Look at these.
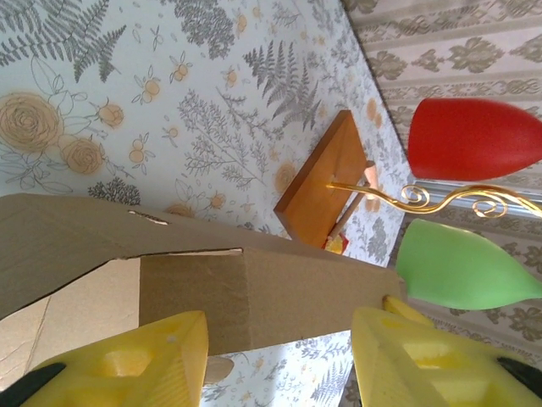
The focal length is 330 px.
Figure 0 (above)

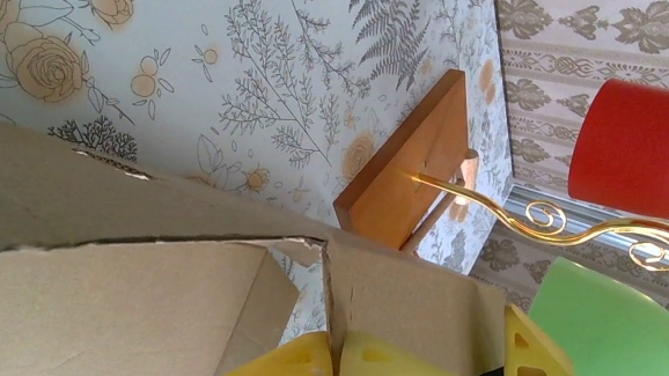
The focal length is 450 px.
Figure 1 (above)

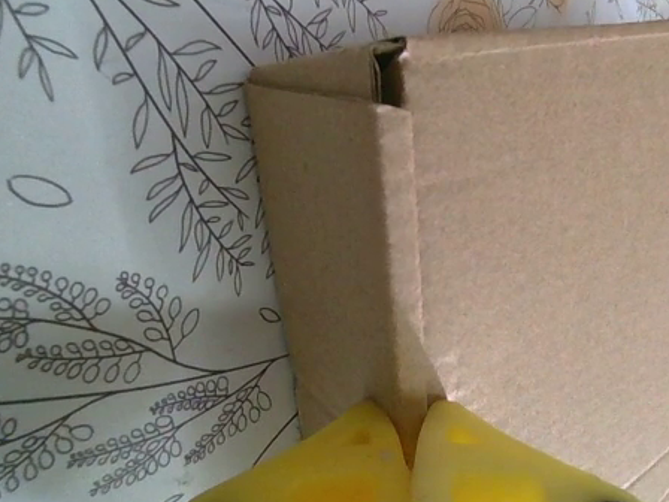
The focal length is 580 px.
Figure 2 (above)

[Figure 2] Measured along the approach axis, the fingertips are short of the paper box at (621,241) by 3.3 centimetres.
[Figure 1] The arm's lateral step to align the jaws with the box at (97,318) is 12.4 centimetres left.
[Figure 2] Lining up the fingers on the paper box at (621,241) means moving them 4.1 centimetres right and 1.9 centimetres up.
